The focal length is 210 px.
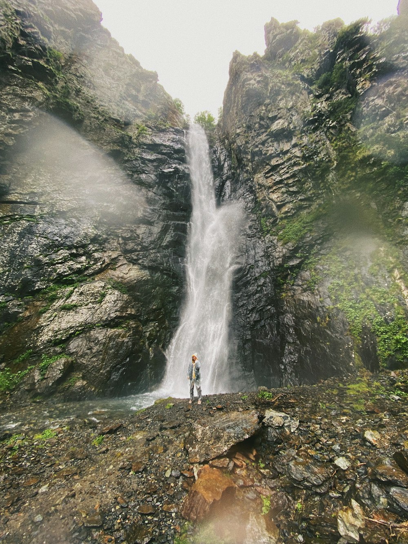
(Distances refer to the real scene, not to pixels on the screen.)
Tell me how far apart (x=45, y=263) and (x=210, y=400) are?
30.7ft

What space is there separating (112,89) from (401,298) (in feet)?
79.0

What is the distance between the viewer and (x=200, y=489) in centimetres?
317

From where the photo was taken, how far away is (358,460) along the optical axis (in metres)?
3.43

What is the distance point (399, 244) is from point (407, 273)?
1207 mm

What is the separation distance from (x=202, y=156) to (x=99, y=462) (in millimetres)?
21006

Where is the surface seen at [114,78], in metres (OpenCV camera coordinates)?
(-7.95, -17.21, 19.03)

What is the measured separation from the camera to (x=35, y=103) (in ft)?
38.8

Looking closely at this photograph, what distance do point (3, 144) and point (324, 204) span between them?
53.6 feet

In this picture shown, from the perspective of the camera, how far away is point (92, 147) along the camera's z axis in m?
13.9

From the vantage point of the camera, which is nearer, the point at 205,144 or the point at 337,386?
the point at 337,386

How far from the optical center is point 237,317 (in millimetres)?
11500

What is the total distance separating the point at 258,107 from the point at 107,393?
19.4m

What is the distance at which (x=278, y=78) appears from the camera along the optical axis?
14.6 m

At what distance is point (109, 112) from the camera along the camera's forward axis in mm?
15945

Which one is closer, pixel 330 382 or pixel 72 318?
pixel 330 382

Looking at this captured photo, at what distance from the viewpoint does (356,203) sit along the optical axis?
9242 mm

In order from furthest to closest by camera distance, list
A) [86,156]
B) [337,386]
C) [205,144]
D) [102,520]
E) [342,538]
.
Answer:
1. [205,144]
2. [86,156]
3. [337,386]
4. [102,520]
5. [342,538]

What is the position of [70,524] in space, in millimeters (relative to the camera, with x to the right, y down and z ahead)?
(-1806, 3418, 2904)

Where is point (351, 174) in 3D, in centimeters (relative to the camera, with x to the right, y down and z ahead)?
(646, -427, 939)

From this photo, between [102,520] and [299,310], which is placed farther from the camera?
[299,310]

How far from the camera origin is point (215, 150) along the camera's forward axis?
65.9 feet

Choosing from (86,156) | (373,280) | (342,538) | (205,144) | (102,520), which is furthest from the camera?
(205,144)
